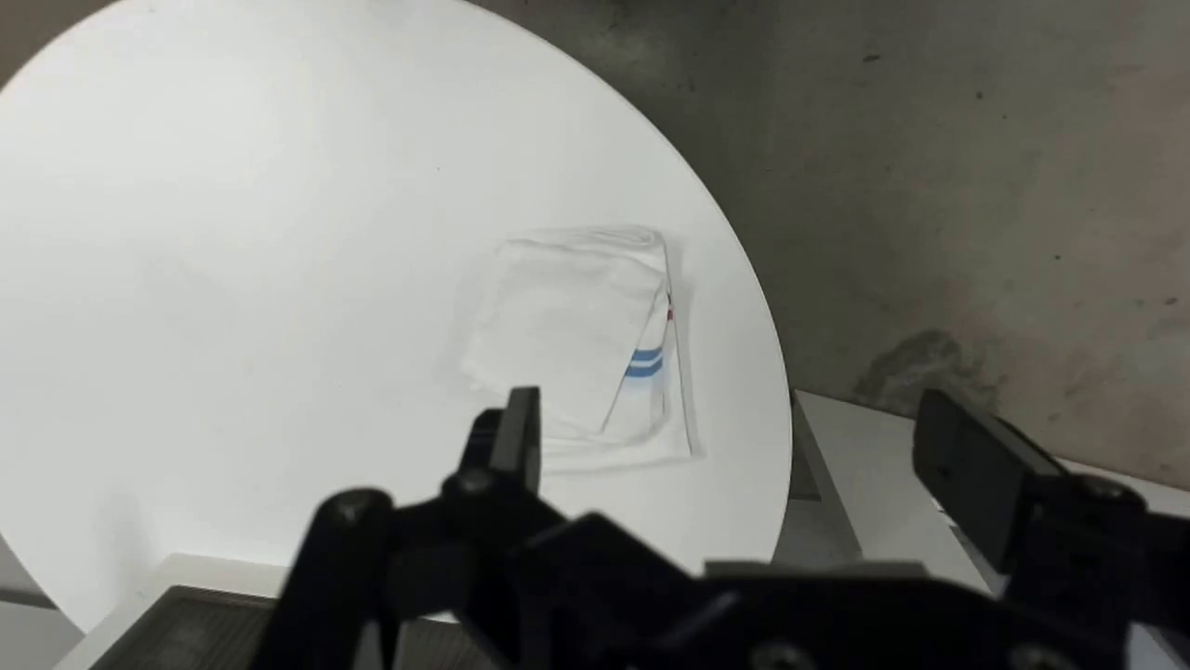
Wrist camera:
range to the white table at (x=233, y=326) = 68.5 centimetres
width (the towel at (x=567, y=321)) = 21.5 centimetres
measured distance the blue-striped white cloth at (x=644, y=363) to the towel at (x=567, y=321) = 8.2 centimetres
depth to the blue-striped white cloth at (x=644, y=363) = 63.4 centimetres
